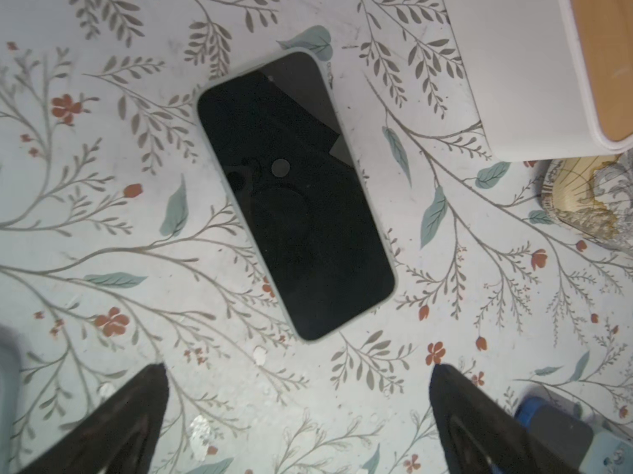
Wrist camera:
### The phone at (268, 116) less wide than 14cm?
A) Yes
B) No
A

